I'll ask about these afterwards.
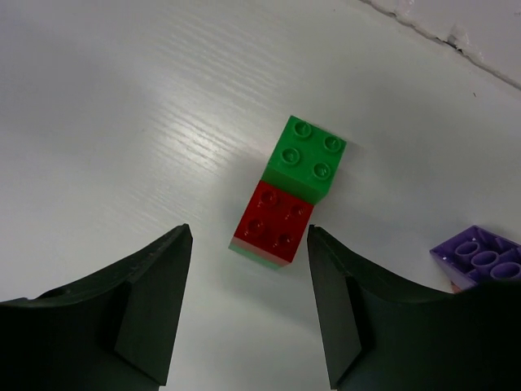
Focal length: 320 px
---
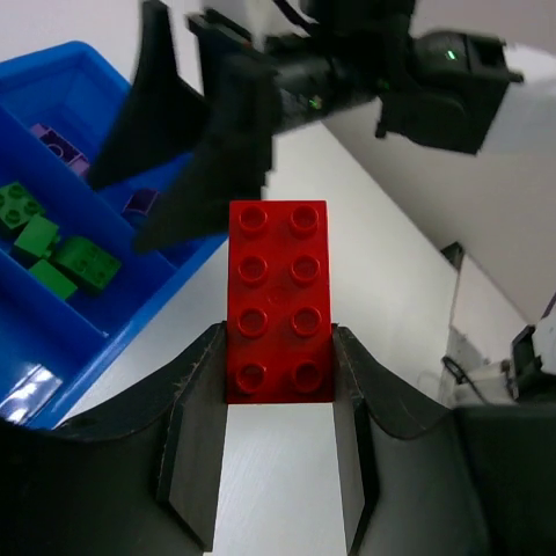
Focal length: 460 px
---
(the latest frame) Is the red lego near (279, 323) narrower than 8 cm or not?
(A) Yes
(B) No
A
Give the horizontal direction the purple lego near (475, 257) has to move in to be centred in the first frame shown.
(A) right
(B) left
B
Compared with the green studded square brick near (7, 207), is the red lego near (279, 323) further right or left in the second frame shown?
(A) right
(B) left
A
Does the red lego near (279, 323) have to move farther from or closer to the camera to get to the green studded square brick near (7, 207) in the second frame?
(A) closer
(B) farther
B
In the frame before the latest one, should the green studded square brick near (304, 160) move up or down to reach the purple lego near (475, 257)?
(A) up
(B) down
B
